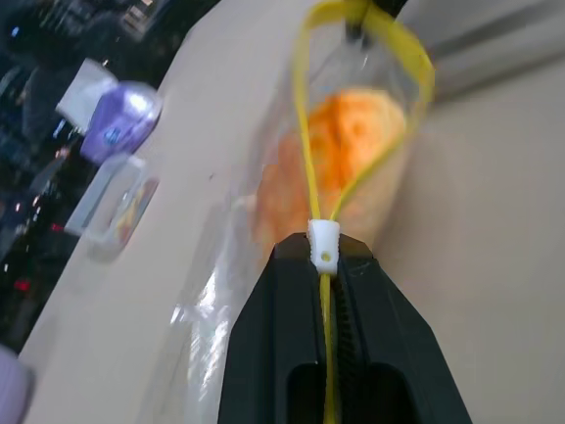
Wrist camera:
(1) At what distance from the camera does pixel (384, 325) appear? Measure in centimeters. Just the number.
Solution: 6.5
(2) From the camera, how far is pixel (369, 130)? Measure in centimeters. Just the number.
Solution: 13.2
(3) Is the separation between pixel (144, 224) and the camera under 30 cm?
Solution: No
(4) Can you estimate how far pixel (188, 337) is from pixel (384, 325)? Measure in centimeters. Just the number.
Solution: 19.0
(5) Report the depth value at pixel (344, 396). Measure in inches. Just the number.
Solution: 2.7
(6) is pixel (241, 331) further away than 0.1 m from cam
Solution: No
